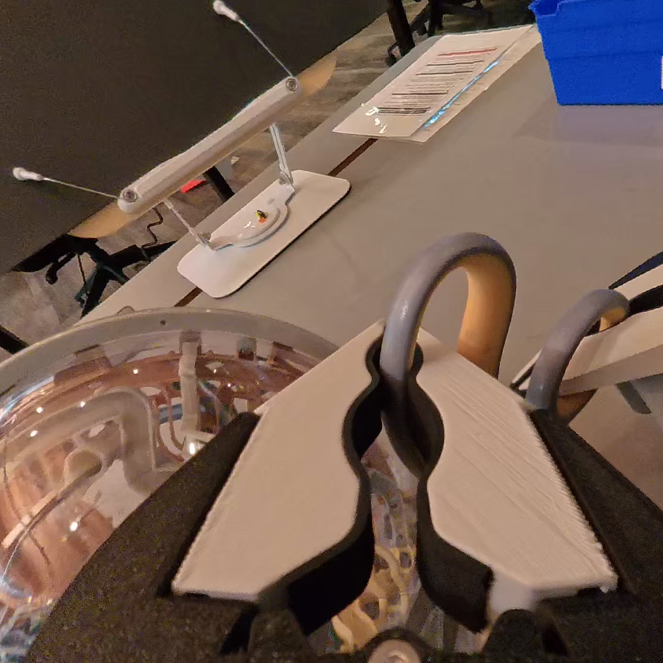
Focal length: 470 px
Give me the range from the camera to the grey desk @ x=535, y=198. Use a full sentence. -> The grey desk @ x=535, y=198 sits 42.6 cm from the camera.
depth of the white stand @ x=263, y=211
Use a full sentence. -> Looking through the camera, the white stand @ x=263, y=211 is about 65.7 cm away.
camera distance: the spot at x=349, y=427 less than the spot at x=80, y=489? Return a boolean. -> true
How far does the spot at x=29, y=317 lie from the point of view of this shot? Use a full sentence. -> The depth at the spot at x=29, y=317 is 300.2 cm.
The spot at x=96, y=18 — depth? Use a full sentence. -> The estimated depth of the spot at x=96, y=18 from the camera is 47.0 cm.
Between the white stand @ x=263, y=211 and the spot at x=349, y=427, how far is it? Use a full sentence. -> The actual distance between the spot at x=349, y=427 and the white stand @ x=263, y=211 is close to 59.8 cm.
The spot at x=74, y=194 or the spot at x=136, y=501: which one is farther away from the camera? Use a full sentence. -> Between the spot at x=136, y=501 and the spot at x=74, y=194, the one that lies farther from the camera is the spot at x=74, y=194.
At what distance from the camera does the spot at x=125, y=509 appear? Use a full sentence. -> The z-distance from the camera to the spot at x=125, y=509 is 16.3 cm.
